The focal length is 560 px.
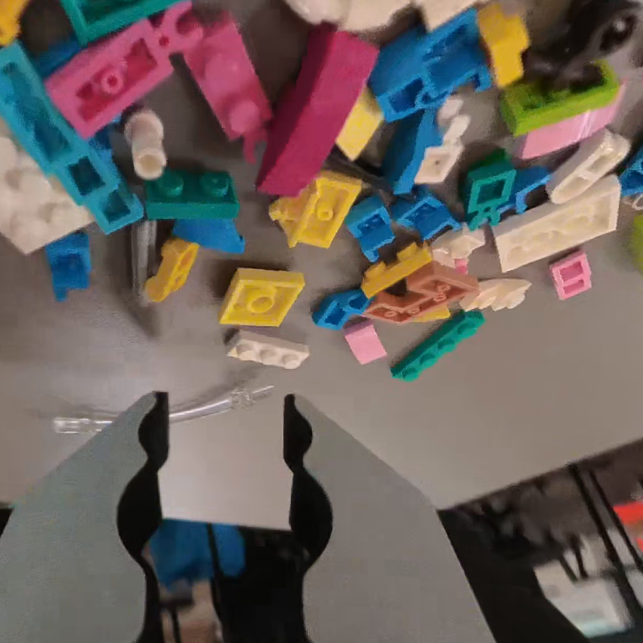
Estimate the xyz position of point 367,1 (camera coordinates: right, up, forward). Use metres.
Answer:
(0.005, 0.041, 0.089)

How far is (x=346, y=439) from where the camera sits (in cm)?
11.3

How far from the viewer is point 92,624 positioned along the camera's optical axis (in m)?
0.063

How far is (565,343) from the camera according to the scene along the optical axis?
0.688 feet

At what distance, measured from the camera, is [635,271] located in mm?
181

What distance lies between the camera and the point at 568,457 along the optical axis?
1.121ft

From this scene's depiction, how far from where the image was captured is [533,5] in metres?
0.104

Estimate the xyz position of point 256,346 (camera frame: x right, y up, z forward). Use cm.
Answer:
(-1.9, -0.9, 15.1)

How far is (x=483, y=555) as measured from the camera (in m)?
0.085

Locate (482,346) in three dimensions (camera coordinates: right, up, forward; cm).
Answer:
(5.0, -1.2, 19.5)

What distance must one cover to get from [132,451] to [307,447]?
35mm

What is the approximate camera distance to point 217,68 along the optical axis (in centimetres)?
8.7

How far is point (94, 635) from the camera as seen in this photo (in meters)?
0.061
